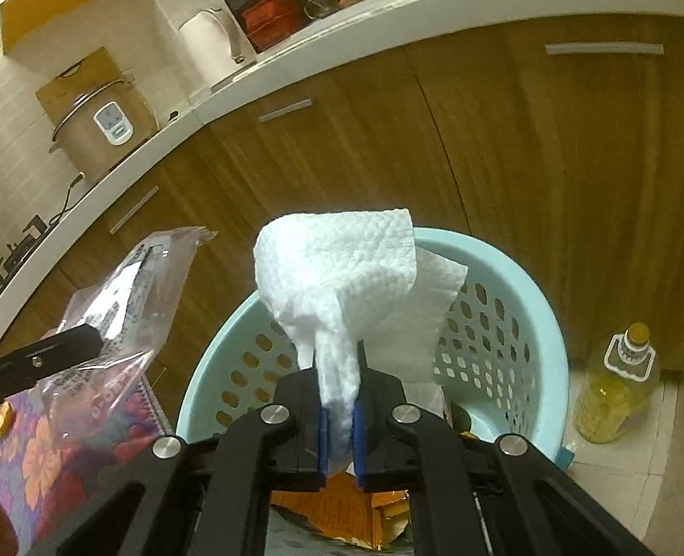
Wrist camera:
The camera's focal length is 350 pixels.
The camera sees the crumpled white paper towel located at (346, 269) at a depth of twelve centimetres.
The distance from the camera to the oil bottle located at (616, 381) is forty-two centimetres.
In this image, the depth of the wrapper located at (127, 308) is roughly fifteen centimetres.
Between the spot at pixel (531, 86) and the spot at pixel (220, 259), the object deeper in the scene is the spot at pixel (220, 259).
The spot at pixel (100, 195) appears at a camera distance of fifty-five centimetres.
